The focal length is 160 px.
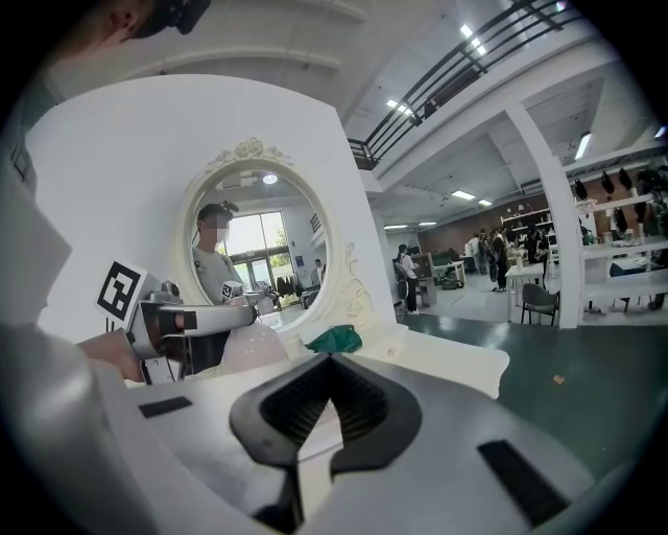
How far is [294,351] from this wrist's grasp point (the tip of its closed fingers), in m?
0.413

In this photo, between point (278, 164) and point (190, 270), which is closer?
point (190, 270)

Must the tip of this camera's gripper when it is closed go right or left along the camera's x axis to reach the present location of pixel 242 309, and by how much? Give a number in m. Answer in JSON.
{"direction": "left", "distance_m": 0.096}

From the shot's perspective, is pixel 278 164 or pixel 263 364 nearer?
pixel 263 364

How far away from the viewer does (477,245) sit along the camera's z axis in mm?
3675

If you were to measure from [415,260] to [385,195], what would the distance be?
67.01 inches

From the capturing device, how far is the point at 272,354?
0.172m

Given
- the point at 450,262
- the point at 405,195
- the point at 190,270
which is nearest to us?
the point at 190,270

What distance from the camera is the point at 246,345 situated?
161mm

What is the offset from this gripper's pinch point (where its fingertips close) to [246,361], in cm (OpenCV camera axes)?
(-9.5, 5.2, 5.1)

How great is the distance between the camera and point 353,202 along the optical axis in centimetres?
60.8

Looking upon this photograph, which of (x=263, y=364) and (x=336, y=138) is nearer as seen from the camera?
(x=263, y=364)

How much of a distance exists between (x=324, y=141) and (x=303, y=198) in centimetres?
31.9

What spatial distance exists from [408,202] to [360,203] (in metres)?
3.440

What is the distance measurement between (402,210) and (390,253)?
122.0 centimetres

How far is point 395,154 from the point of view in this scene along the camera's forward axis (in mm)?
2060

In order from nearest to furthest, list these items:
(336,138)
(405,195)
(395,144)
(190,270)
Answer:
(190,270), (336,138), (395,144), (405,195)

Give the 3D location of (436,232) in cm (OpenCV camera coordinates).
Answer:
(320.1, -122.6, 435.2)

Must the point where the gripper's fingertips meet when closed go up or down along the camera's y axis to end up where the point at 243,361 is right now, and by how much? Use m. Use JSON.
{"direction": "down", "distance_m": 0.052}

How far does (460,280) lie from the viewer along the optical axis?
149.00 inches

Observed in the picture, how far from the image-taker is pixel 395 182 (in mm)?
2287

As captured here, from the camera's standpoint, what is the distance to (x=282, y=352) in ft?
0.604

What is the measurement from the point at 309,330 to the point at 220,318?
27.7 centimetres

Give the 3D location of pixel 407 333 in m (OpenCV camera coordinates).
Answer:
(0.297, 0.252, 0.583)

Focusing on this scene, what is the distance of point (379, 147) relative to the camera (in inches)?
96.32

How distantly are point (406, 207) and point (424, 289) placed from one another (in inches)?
83.72

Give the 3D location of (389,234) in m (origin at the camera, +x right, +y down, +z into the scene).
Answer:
(1.467, -0.980, 3.977)
